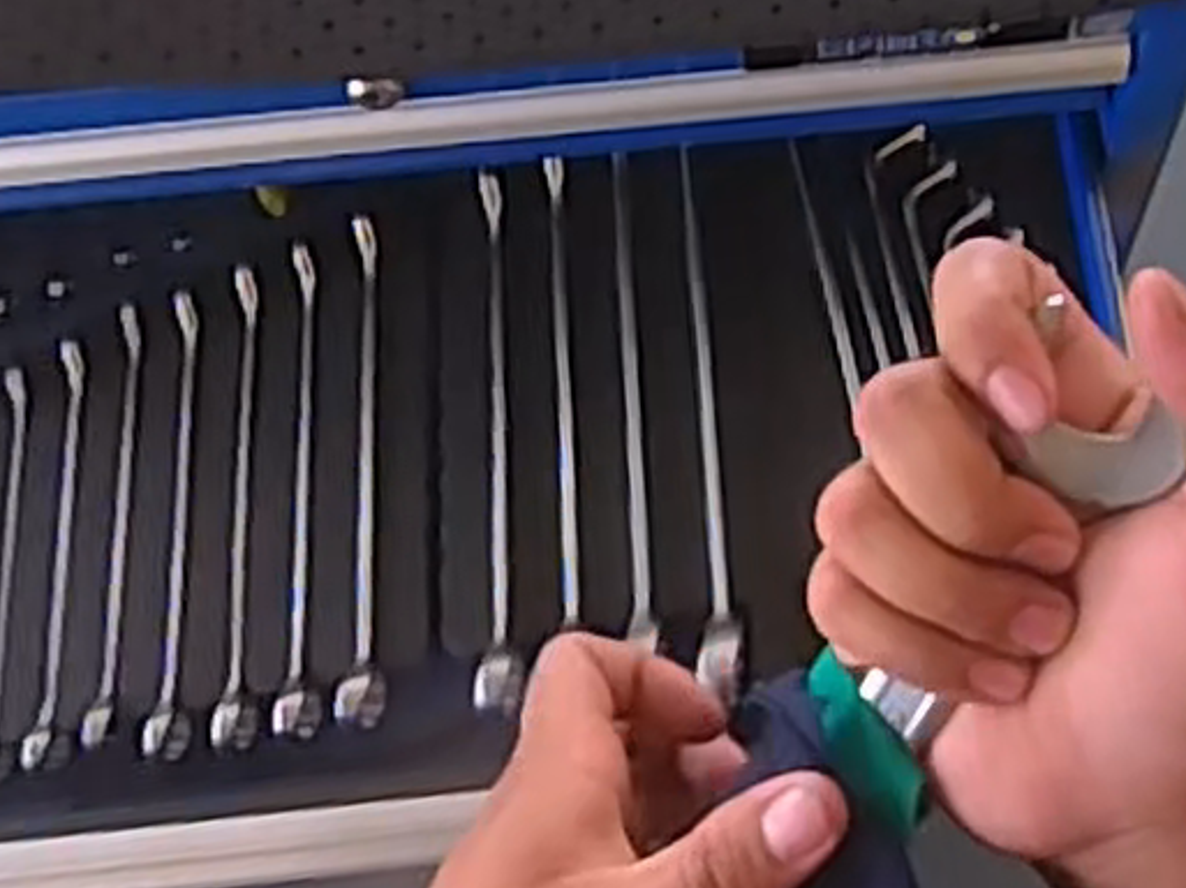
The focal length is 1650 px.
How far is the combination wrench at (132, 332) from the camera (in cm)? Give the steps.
Edges: (132, 303), (95, 749)
Real size across the view ~ 19.1 cm
Size in the image = sqrt((132 - 95)**2 + (749 - 303)**2) = 448 px
Distance = focal length * real size / size in the image = 1650 * 19.1 / 448 = 70.3 cm
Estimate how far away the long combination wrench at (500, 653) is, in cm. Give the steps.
Edges: (500, 176), (496, 714)
Real size across the view ~ 23.4 cm
Size in the image = sqrt((500 - 496)**2 + (714 - 176)**2) = 538 px
Distance = focal length * real size / size in the image = 1650 * 23.4 / 538 = 71.8 cm
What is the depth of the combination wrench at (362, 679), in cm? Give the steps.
Edges: (359, 213), (359, 730)
Real size across the view ~ 22.4 cm
Size in the image = 730 - 213 = 517 px
Distance = focal length * real size / size in the image = 1650 * 22.4 / 517 = 71.5 cm
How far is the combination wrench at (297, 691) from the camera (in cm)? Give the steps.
Edges: (297, 243), (297, 740)
Real size across the view ~ 21.4 cm
Size in the image = 740 - 243 = 497 px
Distance = focal length * real size / size in the image = 1650 * 21.4 / 497 = 71.0 cm
